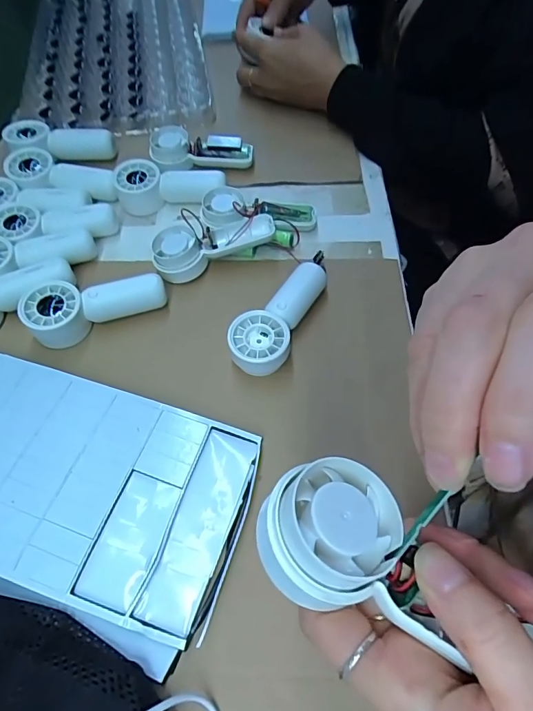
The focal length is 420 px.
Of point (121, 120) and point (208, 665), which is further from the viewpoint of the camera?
point (121, 120)

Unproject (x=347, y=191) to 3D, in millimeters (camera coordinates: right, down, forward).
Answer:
(85, -172, 440)

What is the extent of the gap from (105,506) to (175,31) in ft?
2.144

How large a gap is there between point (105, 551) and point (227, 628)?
0.285ft

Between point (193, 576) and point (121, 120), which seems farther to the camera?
point (121, 120)

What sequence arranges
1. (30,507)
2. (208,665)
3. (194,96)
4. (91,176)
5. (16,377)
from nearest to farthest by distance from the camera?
(208,665), (30,507), (16,377), (91,176), (194,96)

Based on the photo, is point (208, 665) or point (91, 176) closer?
point (208, 665)

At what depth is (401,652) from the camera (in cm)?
13.3

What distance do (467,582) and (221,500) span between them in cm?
17.5

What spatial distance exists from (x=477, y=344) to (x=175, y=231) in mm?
322

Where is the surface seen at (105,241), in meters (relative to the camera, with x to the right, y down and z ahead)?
(-0.159, -0.113, 0.416)

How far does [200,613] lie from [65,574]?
8.3 cm

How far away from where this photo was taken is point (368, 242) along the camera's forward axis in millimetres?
405

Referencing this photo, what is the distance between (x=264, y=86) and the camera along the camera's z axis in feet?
1.644

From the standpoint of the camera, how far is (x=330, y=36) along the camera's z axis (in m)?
0.649

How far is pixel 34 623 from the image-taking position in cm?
23.4

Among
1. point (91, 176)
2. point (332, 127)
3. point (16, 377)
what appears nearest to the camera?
point (16, 377)

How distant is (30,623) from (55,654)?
24mm

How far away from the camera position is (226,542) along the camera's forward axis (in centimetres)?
26.5

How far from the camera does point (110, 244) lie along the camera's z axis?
1.365ft

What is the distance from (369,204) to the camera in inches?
16.83

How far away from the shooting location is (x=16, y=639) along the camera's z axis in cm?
22.5

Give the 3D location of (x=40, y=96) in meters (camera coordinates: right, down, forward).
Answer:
(-0.286, -0.328, 0.531)
